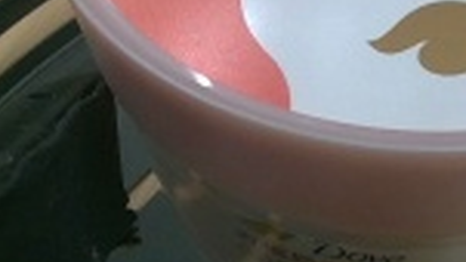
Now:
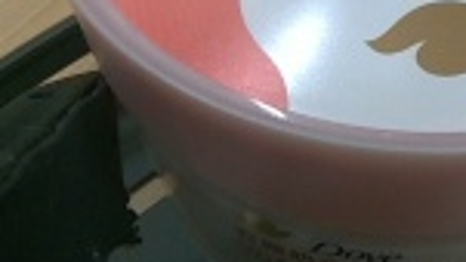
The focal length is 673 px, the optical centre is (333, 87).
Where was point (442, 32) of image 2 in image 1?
moved
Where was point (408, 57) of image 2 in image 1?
moved
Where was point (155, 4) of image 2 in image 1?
moved
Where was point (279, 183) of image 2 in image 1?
on the gripper
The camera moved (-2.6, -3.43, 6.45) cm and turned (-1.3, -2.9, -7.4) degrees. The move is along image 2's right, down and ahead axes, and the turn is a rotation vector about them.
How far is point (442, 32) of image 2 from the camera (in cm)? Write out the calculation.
Match in image 1: it moved, so can't triangulate
Estimated depth ≈ 6.4 cm
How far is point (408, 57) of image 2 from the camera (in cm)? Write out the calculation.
Match in image 1: it moved, so can't triangulate
Estimated depth ≈ 6.2 cm
